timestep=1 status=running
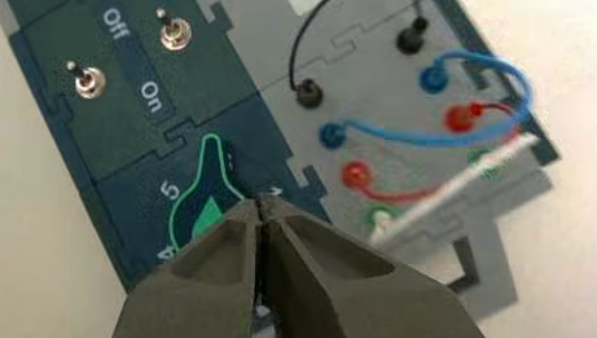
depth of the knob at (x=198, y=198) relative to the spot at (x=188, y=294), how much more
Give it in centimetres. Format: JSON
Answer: {"estimate_cm": 18.2}
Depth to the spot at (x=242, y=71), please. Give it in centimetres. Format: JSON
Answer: {"estimate_cm": 28.7}
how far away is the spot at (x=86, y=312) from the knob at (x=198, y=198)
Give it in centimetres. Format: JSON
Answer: {"estimate_cm": 16.6}
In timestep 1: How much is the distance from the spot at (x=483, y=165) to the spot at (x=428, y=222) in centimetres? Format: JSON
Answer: {"estimate_cm": 3.9}
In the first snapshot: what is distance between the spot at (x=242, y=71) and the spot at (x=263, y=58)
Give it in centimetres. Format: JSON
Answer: {"estimate_cm": 1.3}
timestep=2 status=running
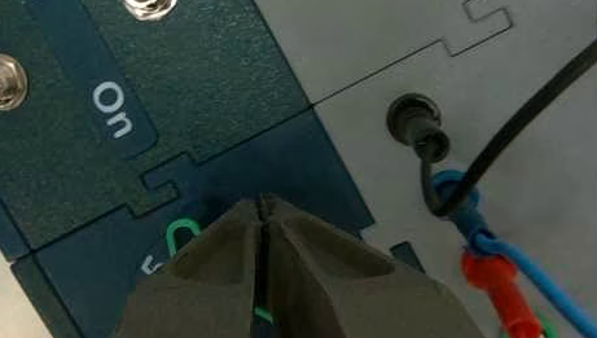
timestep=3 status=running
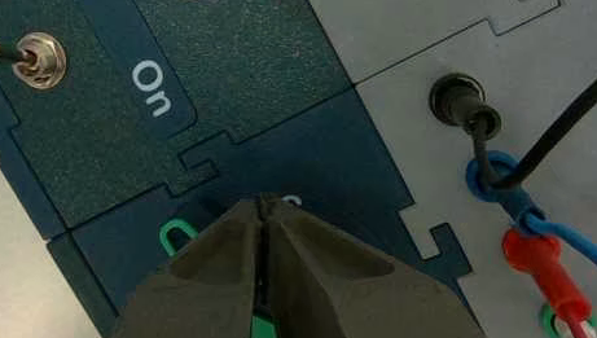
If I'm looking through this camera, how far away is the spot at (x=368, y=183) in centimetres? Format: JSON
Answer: {"estimate_cm": 16.1}
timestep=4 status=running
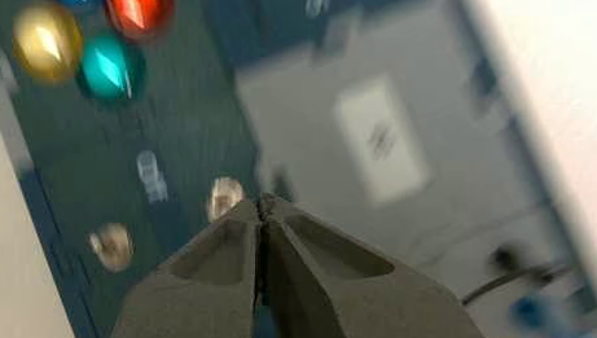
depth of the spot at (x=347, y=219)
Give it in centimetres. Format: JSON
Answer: {"estimate_cm": 25.0}
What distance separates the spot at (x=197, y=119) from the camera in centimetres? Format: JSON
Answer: {"estimate_cm": 24.6}
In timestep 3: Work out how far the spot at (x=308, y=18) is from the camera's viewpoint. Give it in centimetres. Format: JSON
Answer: {"estimate_cm": 14.8}
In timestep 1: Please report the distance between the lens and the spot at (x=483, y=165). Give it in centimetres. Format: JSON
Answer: {"estimate_cm": 28.1}
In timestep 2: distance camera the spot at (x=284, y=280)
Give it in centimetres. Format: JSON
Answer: {"estimate_cm": 11.5}
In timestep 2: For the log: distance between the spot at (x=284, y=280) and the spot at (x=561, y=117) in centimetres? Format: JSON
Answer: {"estimate_cm": 8.7}
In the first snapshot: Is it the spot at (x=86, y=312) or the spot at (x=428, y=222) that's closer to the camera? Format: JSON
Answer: {"estimate": "spot at (x=428, y=222)"}
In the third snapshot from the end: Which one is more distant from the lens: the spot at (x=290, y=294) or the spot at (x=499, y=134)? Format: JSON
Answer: {"estimate": "spot at (x=499, y=134)"}
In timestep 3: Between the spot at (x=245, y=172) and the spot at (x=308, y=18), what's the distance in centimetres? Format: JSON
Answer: {"estimate_cm": 4.8}
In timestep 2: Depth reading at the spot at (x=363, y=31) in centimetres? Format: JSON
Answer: {"estimate_cm": 14.7}
